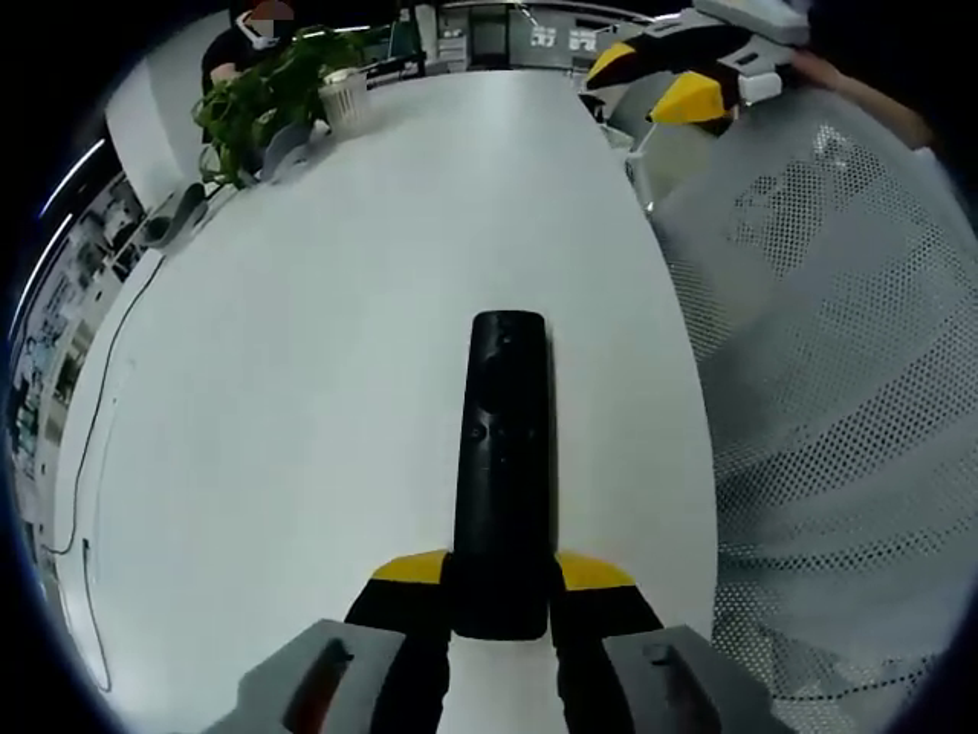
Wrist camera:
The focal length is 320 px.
The physical width of the black remote control comes out to 1.4 in.
The camera is separated from the black remote control by 4.2 in.
